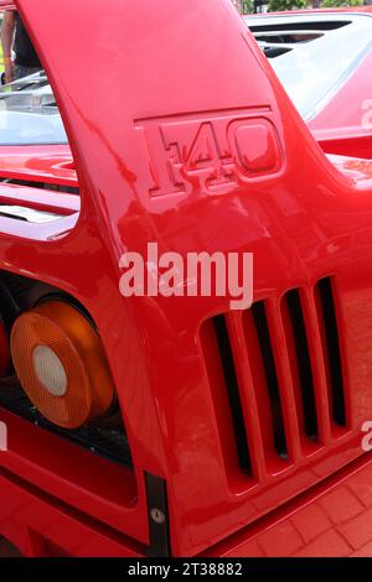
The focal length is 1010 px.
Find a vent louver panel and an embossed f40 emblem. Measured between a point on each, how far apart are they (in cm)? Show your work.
Vent louver panel: at (278, 379), depth ≈ 100.0 cm
Embossed f40 emblem: at (210, 150), depth ≈ 95.2 cm
Difference in the image plane ≈ 23.2 cm
Depth difference = 100.0 - 95.2 = 4.8 cm
Distance = √(difference in the image plane² + depth difference²) = √(23.2² + 4.8²) = 23.7 cm
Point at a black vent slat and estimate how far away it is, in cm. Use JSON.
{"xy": [232, 393], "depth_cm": 99.8}
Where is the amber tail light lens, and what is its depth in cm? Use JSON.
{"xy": [61, 364], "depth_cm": 98.1}
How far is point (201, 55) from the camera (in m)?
0.981
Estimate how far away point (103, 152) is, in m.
0.907
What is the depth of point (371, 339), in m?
1.060
